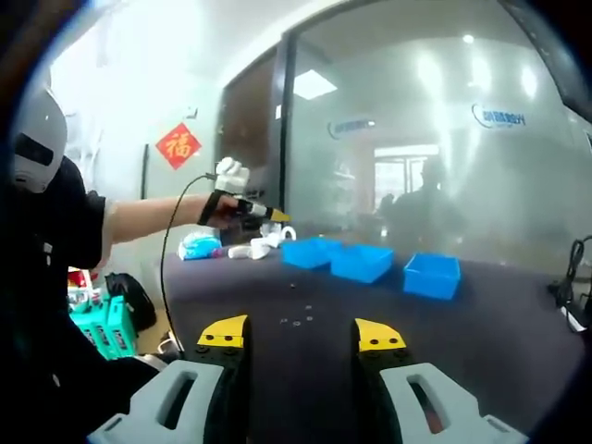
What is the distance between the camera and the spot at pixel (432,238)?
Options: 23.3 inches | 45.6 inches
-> 23.3 inches
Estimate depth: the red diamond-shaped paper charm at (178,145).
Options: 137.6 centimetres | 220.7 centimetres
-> 137.6 centimetres
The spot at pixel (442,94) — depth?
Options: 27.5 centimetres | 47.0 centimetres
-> 47.0 centimetres
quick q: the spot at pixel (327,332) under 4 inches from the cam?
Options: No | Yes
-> No
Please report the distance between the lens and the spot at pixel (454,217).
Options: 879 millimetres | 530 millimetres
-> 530 millimetres
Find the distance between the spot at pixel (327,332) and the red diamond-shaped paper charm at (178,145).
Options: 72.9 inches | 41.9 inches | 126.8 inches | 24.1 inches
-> 72.9 inches
